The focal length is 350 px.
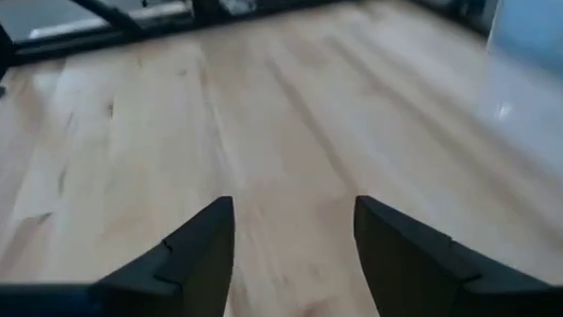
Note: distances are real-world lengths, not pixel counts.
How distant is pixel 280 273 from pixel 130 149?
229 millimetres

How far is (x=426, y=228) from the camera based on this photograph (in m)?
0.09

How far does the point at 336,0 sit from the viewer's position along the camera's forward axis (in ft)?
2.29

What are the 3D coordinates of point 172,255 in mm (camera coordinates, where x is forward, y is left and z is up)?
(67, 21, -19)

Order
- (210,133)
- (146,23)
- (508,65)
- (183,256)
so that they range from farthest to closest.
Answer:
(146,23) → (508,65) → (210,133) → (183,256)

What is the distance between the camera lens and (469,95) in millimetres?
425

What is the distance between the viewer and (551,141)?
354 millimetres

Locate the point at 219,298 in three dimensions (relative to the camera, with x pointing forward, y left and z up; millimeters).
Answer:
(84, 15, -34)

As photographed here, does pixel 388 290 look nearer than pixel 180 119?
Yes

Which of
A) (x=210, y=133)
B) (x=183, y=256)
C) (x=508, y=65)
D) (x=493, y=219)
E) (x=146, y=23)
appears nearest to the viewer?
(x=183, y=256)

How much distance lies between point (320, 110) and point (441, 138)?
0.441 ft

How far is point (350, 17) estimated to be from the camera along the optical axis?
63.1cm

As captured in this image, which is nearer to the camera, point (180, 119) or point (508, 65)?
point (180, 119)

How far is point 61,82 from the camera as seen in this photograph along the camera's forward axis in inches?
20.41

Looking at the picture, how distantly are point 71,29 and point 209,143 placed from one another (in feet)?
1.50

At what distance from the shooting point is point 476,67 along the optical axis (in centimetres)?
47.1

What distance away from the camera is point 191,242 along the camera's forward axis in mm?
73

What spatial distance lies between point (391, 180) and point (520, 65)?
0.29 m

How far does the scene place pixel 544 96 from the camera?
0.41 meters

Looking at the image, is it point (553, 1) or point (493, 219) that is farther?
point (553, 1)

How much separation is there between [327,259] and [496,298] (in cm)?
22.3

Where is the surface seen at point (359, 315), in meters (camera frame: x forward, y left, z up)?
(0.236, -0.051, -0.104)

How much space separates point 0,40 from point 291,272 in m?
0.62
